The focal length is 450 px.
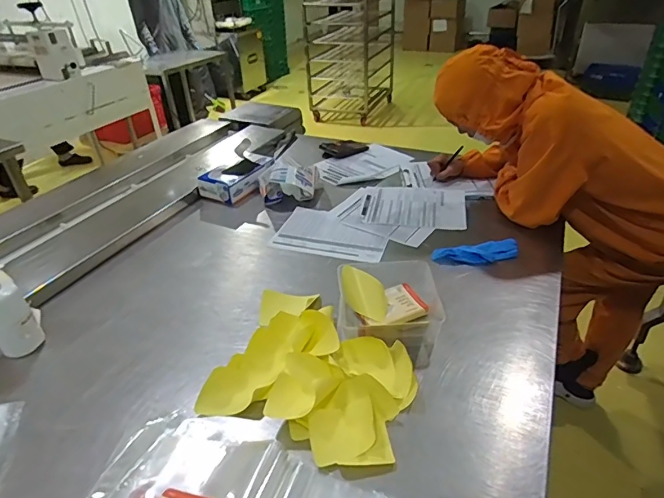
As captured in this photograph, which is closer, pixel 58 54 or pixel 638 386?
pixel 638 386

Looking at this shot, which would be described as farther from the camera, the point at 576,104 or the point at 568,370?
the point at 568,370

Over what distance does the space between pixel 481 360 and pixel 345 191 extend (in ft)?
2.406

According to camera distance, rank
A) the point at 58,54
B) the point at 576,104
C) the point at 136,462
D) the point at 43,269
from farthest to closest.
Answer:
the point at 58,54, the point at 43,269, the point at 576,104, the point at 136,462

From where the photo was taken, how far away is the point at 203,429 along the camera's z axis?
2.328 ft

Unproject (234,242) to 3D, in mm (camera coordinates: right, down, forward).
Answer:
(-254, -17, 1168)

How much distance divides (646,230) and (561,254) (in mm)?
220

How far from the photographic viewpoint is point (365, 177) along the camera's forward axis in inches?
56.39

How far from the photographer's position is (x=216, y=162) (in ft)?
6.105

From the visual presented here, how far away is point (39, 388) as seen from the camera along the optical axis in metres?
0.803

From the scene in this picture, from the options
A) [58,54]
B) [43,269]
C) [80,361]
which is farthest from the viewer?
[58,54]

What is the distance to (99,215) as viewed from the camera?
131.8cm

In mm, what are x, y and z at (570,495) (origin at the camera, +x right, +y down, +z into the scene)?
(741, 766, 1377)

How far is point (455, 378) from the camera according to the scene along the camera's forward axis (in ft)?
2.515

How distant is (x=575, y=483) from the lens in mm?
1403

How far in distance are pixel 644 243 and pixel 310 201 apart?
0.868 m

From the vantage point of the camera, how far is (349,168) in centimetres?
150.8

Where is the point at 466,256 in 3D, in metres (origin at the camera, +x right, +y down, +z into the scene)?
(0.314, 0.018, 1.037)

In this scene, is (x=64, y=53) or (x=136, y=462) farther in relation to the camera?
(x=64, y=53)

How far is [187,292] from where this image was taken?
1058 mm

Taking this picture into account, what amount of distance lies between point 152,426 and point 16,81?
2332 mm

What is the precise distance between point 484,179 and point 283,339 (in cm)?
84.4

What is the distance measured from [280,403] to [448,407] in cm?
27.1
